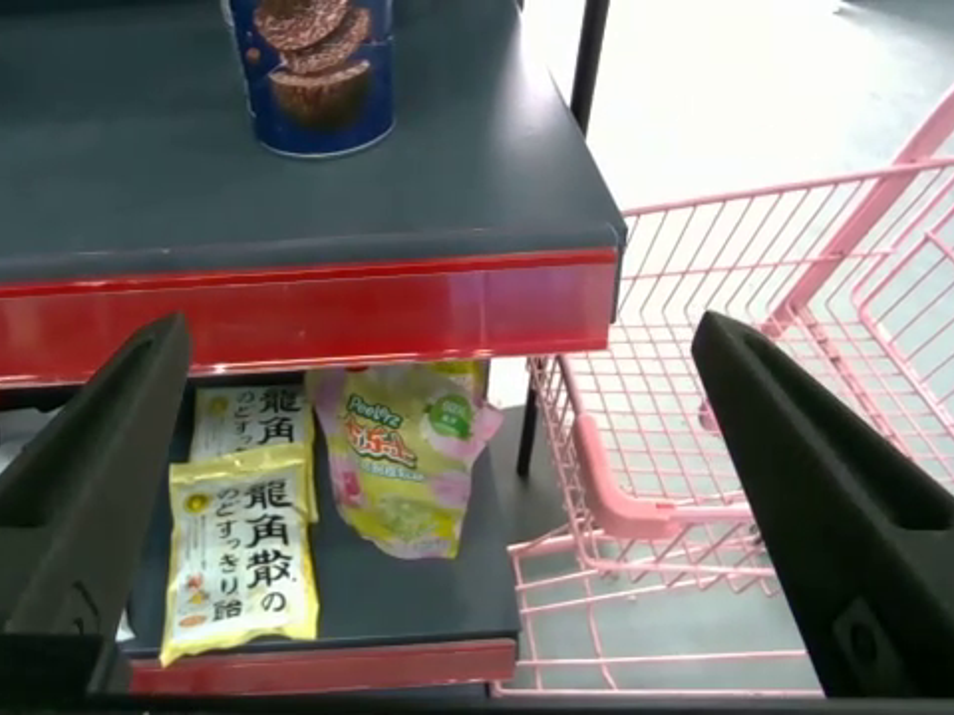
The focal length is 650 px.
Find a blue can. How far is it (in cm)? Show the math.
Position in the image: (315, 42)
Edges: (245, 78), (390, 78)
Size in pixels = 390 - 245 = 145 px
Physical size ≈ 5.8 cm
Depth = focal length * physical size / size in pixels = 650 * 5.8 / 145 = 26.0 cm
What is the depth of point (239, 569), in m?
0.555
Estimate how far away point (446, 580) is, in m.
0.564
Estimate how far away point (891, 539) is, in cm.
7.3
